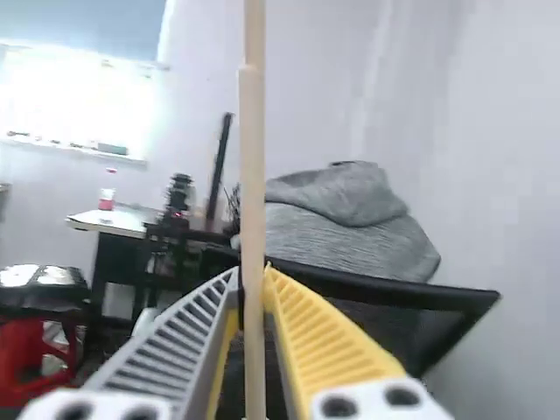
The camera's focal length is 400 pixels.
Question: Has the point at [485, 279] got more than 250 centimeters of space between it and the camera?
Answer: No

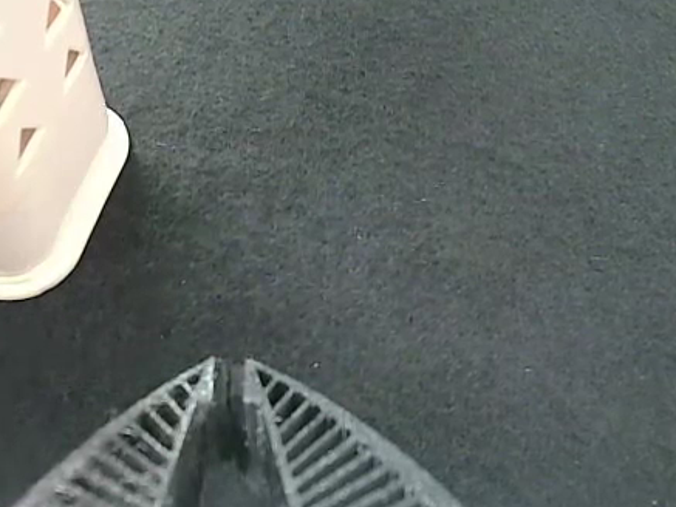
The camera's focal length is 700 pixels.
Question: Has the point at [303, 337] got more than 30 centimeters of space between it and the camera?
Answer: No

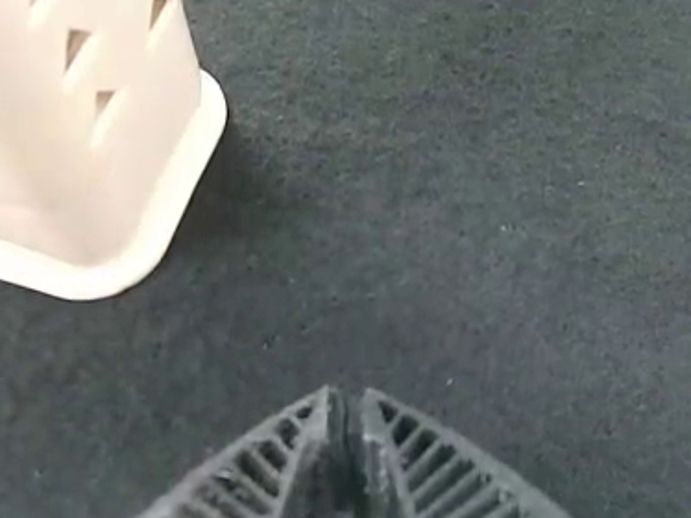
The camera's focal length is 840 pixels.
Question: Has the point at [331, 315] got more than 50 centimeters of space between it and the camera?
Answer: No

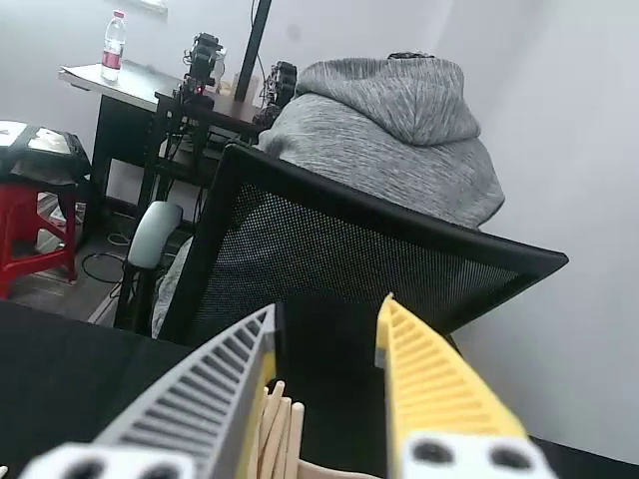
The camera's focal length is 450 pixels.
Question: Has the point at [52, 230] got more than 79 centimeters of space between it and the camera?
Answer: Yes

